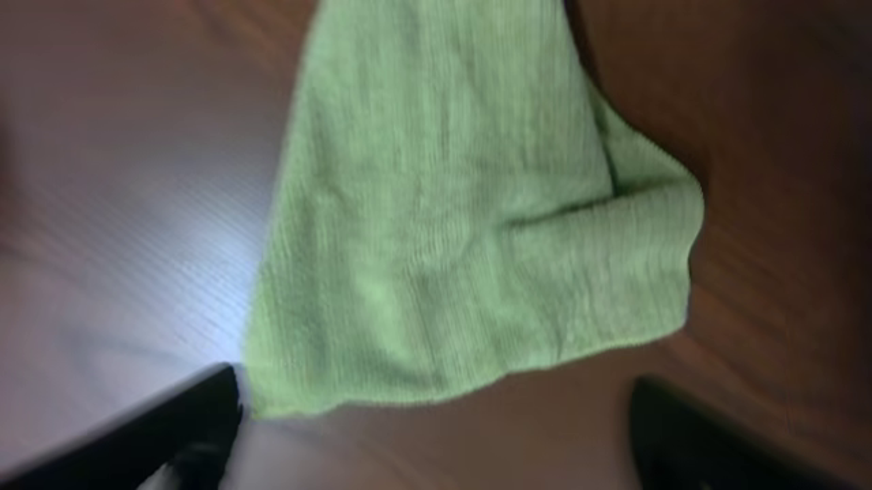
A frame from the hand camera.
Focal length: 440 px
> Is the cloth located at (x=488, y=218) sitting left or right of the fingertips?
I'd say right.
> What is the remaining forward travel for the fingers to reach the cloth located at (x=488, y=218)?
About 177 mm along the axis.
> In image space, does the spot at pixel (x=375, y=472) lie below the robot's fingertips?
Yes.
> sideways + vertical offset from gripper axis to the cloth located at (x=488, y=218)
It's 33 mm right and 26 mm down.
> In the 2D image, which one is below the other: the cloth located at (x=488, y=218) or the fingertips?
The fingertips appear below the cloth located at (x=488, y=218) in the 2D image.
